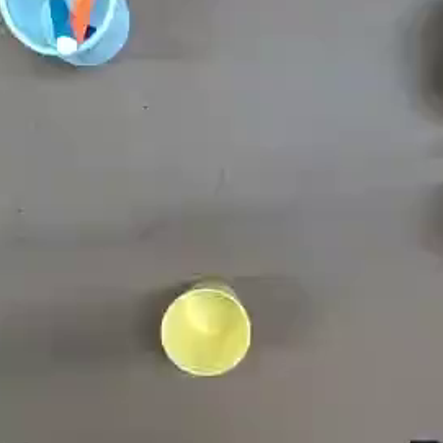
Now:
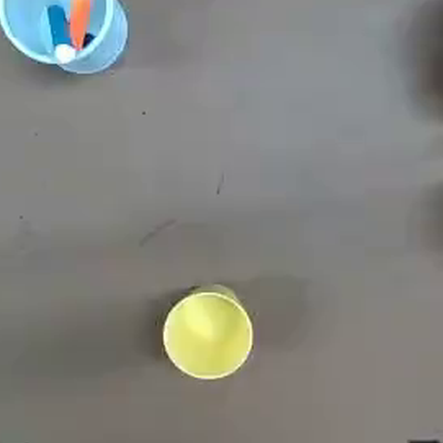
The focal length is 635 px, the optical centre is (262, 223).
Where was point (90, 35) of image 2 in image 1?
[92, 27]
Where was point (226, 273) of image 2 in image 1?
[225, 269]
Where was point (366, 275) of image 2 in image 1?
[366, 274]
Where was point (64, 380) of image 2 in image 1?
[61, 374]
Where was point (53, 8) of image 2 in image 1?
[54, 0]
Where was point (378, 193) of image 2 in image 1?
[379, 192]
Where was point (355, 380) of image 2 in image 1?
[353, 379]
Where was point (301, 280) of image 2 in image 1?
[301, 278]
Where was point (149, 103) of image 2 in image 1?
[151, 98]
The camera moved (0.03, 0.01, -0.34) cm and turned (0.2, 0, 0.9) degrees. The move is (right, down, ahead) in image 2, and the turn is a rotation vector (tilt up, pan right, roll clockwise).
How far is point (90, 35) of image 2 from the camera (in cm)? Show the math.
Same point in image 1: (92, 27)
Lens distortion: small
With the camera's turn undone = (92, 27) rotated by (-0.2, 0, -0.9) degrees = (89, 32)
Disparity in y = 32 - 35 = -3 px, too small to triangulate
Estimated depth ≈ 54.5 cm
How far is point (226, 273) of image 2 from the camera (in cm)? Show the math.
Same point in image 1: (225, 269)
Lens distortion: small
With the camera's turn undone = (225, 269) rotated by (-0.2, 0, -0.9) degrees = (226, 272)
Disparity in y = 272 - 273 = -1 px, too small to triangulate
Estimated depth ≈ 61.9 cm
